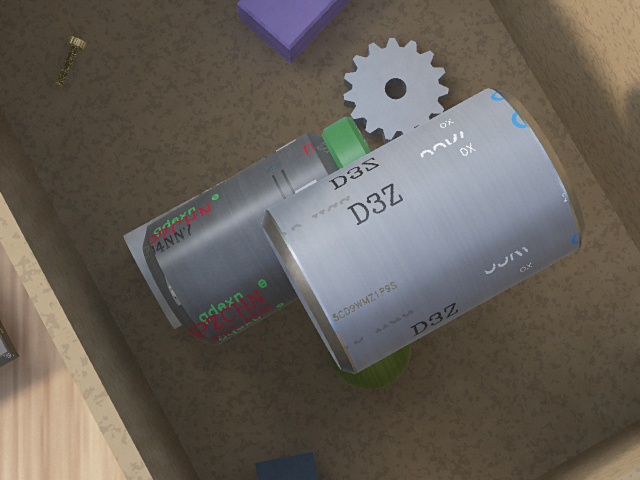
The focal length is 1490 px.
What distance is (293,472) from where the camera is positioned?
699mm

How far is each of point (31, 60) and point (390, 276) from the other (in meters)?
0.285

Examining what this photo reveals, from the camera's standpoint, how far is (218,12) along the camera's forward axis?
2.499ft

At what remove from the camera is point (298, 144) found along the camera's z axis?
64.0cm

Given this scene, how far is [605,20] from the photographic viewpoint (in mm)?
615

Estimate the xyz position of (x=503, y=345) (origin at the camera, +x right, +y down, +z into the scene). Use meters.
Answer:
(0.090, 0.052, 0.734)

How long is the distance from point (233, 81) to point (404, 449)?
20.4 cm

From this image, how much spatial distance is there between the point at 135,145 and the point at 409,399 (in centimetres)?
18.7

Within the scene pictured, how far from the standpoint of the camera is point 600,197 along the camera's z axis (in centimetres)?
74.6

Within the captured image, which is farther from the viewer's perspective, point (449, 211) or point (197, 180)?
point (197, 180)

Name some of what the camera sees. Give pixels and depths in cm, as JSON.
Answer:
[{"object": "gear", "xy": [401, 74], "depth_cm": 74.4}]

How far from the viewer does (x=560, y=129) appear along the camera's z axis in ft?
2.467

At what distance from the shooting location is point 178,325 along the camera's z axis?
0.707 m

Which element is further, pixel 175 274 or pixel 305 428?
pixel 305 428

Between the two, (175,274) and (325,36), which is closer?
(175,274)

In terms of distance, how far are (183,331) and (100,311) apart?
2.68 inches

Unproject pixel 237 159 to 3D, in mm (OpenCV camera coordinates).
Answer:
(-41, -40, 749)

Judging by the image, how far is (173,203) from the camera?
2.445 feet
